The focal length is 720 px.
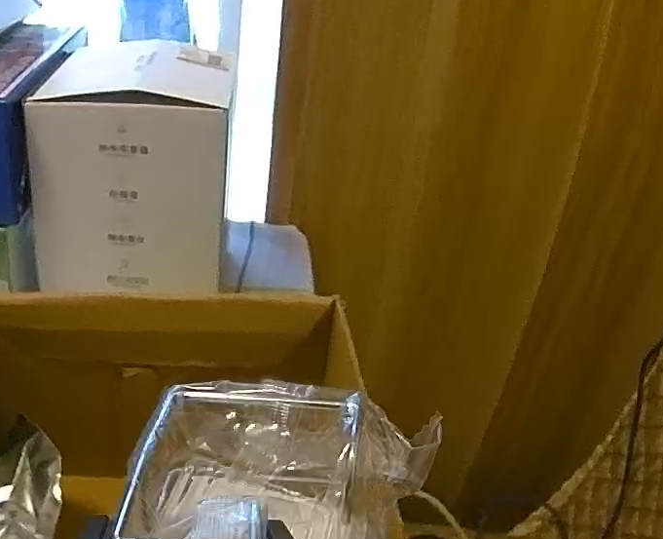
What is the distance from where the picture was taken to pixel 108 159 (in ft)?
1.48

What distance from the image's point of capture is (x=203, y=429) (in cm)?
15.7

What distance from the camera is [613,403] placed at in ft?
2.89

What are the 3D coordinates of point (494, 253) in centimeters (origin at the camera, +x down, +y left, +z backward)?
(-1.8, -16.8, -74.0)

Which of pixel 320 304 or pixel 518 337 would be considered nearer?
pixel 320 304

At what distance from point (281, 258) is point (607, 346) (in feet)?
1.43

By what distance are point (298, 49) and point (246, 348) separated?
335 mm

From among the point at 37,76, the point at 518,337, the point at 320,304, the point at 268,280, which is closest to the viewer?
the point at 320,304

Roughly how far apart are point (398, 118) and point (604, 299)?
0.33 metres

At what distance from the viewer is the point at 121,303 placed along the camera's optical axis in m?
0.34

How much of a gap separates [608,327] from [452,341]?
0.20 m

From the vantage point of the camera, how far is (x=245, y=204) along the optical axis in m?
0.69

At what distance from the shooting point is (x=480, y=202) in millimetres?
707

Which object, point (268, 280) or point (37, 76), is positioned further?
point (268, 280)

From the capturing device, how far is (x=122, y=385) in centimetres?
36.4

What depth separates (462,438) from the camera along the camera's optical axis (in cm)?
87.4

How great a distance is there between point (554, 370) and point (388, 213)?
0.30 metres

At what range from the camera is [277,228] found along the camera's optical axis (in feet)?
2.21

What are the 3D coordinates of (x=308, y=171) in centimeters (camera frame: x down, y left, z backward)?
(-9.0, 2.0, -66.8)

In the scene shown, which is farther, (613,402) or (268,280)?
(613,402)

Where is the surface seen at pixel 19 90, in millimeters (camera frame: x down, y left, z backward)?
(-120, 193, -428)

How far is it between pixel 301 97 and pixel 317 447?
0.51 m

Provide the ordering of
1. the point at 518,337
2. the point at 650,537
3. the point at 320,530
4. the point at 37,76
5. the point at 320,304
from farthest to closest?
the point at 518,337
the point at 650,537
the point at 37,76
the point at 320,304
the point at 320,530
